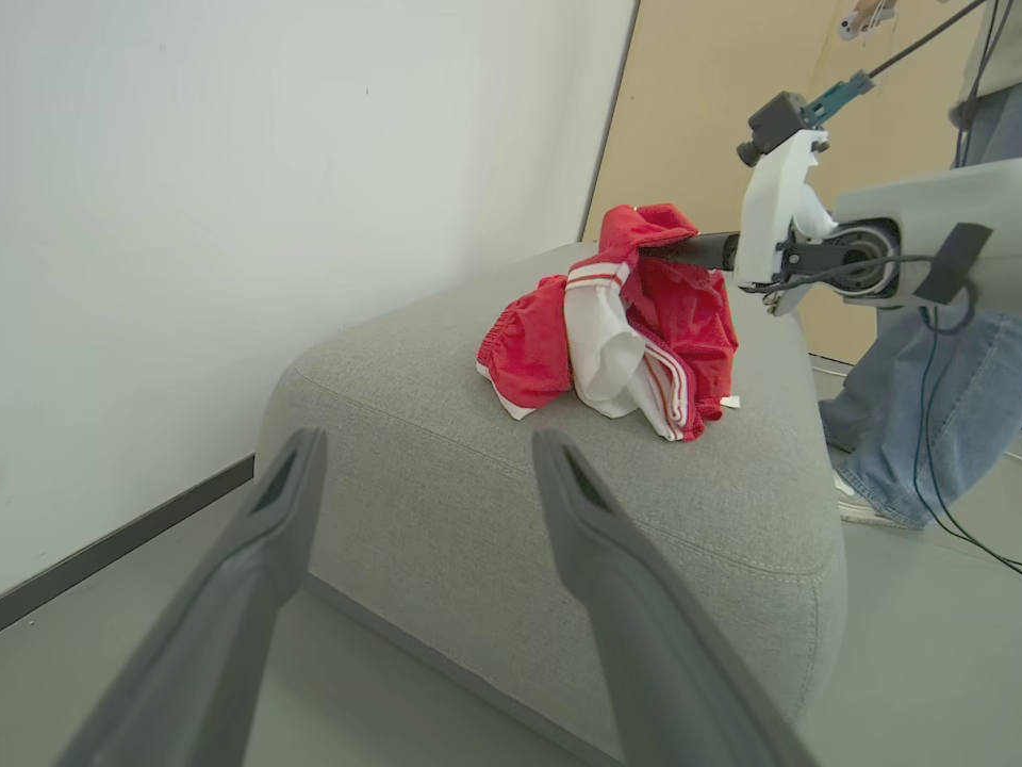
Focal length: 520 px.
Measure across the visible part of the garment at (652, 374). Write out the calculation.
Real size ≈ 18.9 cm
Endpoints: (560, 276), (703, 428)
Size in the image = sqrt((703 - 560)^2 + (428 - 276)^2) = 209 px
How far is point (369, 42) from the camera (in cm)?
82.2
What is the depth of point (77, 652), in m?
0.59
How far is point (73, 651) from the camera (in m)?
0.59
